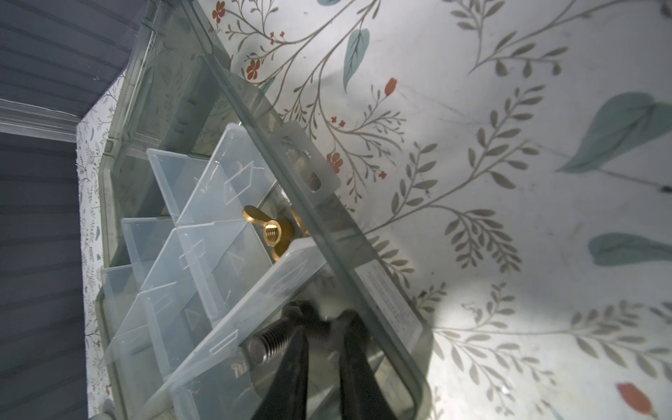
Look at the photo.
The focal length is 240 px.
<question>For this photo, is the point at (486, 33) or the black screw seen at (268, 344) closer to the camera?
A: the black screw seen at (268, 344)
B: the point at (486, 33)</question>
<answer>B</answer>
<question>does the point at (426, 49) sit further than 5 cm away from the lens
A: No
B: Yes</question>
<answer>B</answer>
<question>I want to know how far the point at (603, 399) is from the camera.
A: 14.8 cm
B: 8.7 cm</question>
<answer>B</answer>
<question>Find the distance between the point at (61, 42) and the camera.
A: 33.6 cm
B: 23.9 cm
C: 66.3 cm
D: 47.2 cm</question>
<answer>A</answer>
